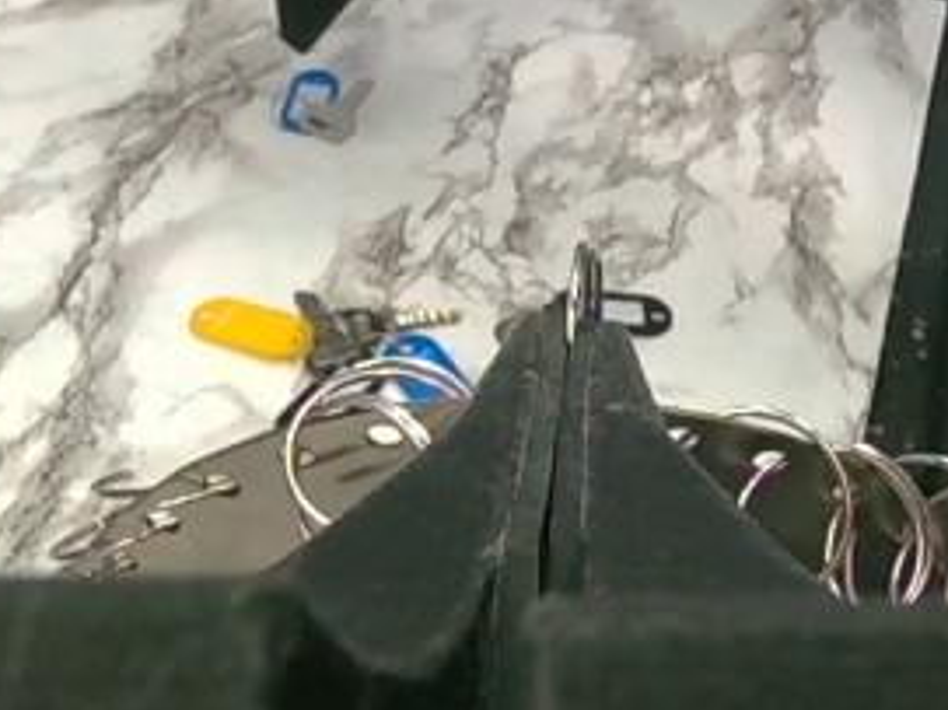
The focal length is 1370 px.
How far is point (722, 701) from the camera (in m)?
0.032
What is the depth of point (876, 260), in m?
0.595
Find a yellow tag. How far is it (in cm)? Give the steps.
Pixel: (229, 323)
Endpoints: (195, 315), (314, 345)
Size in the image = √((314 - 195)² + (345 - 315)²) = 123 px
Physical size ≈ 4.8 cm
Depth = focal length · physical size / size in the image = 1370 · 4.8 / 123 = 53.5 cm
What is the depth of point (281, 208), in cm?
57.6
